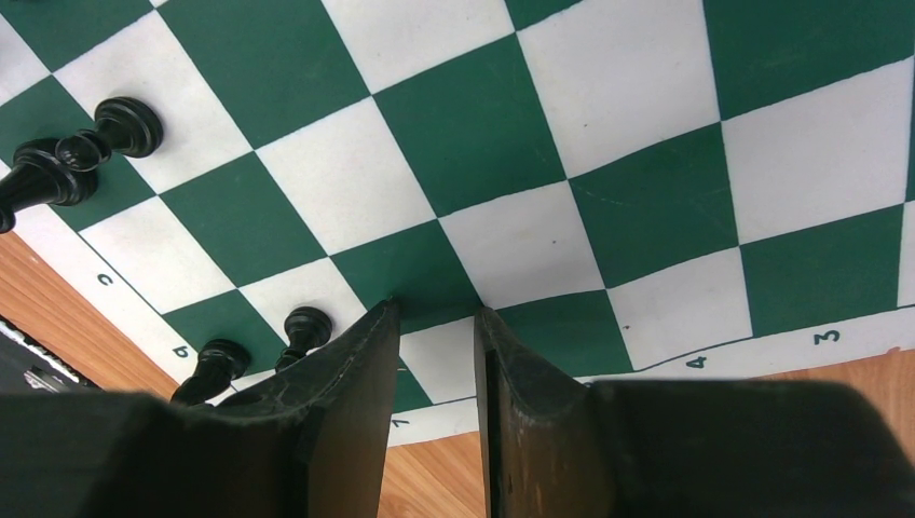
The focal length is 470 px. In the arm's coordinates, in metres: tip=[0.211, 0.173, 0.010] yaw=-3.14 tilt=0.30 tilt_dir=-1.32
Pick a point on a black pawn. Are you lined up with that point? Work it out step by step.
Black pawn: at (310, 326)
Where the gripper would land: (434, 310)
Gap right in the picture ~ -0.041 m
Gap up in the picture ~ -0.006 m
Picture right, in the arm's axes = (cos(yaw), sin(yaw)) = (cos(-3.14), sin(-3.14)) = (-1.000, -0.002)
Picture up, in the arm's axes = (-sin(yaw), cos(yaw)) = (0.002, -1.000)
Move = gap right * picture right + gap up * picture up = -0.041 * (-1.000, -0.002) + (-0.006) * (0.002, -1.000) = (0.041, 0.006) m
New position = tip + move = (0.211, 0.173) + (0.041, 0.006) = (0.252, 0.179) m
Length of the move = sqrt(0.041**2 + 0.006**2) = 0.041 m
Lined up (within 0.02 m)? 0.041 >= 0.02, so no
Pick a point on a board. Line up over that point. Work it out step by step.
Board: at (614, 167)
Where the gripper would land: (434, 310)
Gap right in the picture ~ 0.047 m
Gap up in the picture ~ 0.051 m
Picture right, in the arm's axes = (cos(yaw), sin(yaw)) = (cos(-3.14), sin(-3.14)) = (-1.000, -0.002)
Picture up, in the arm's axes = (-sin(yaw), cos(yaw)) = (0.002, -1.000)
Move = gap right * picture right + gap up * picture up = 0.047 * (-1.000, -0.002) + 0.051 * (0.002, -1.000) = (-0.047, -0.051) m
New position = tip + move = (0.211, 0.173) + (-0.047, -0.051) = (0.164, 0.122) m
Length of the move = sqrt((-0.047)**2 + (-0.051)**2) = 0.069 m
Lined up before moving (within 0.02 m)? 0.069 >= 0.02, so no
